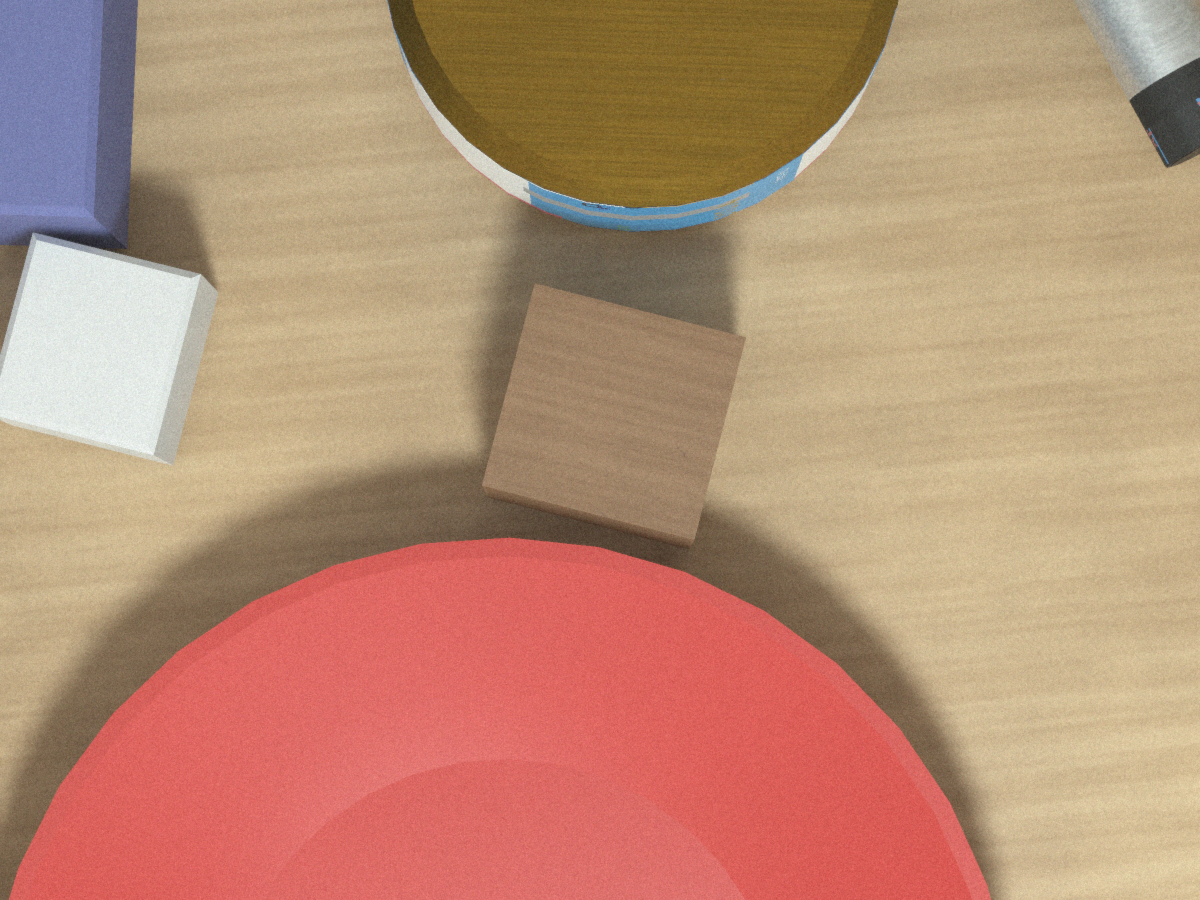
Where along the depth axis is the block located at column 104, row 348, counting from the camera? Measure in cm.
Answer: 50
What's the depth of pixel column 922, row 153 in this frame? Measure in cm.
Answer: 53
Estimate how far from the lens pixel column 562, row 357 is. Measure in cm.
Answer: 50
